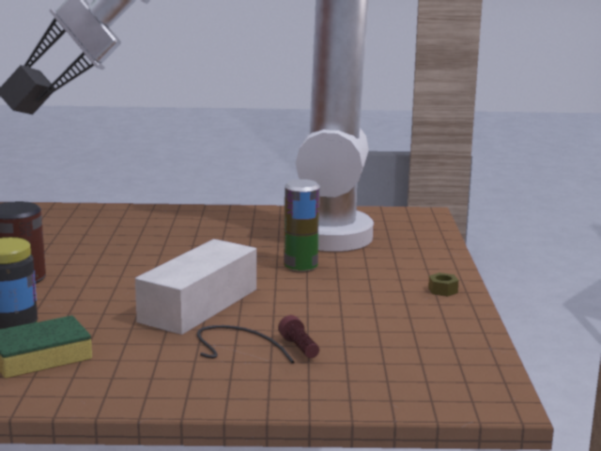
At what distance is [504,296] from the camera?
10.188 feet

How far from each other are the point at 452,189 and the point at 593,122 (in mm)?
2700

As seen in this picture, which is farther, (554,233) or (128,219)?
(554,233)

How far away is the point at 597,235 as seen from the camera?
3689 millimetres

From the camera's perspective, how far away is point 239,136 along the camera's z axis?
5.13 metres

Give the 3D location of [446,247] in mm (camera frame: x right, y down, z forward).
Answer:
(239, 36, 1587)

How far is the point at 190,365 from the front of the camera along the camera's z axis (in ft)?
3.85

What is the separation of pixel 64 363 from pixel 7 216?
0.29 metres

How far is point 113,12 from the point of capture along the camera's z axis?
1562 mm

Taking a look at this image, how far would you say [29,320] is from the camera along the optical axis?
49.47 inches

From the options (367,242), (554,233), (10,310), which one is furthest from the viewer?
(554,233)

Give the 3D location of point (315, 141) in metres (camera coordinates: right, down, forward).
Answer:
(0.023, -0.131, 1.512)

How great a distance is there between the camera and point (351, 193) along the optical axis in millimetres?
1567

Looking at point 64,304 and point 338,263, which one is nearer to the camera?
point 64,304

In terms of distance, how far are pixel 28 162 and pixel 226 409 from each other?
374.3cm

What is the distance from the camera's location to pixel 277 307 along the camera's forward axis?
4.410ft

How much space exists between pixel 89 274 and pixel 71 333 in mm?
279
